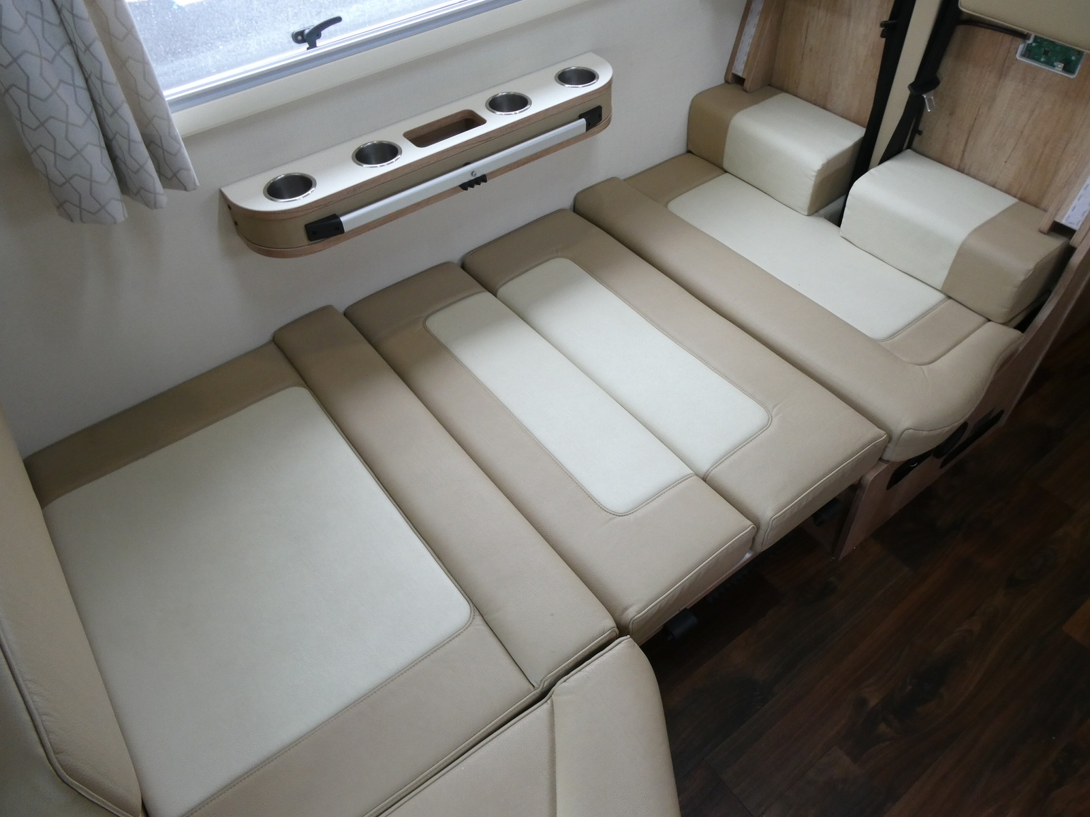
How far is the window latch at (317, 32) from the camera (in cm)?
134.7
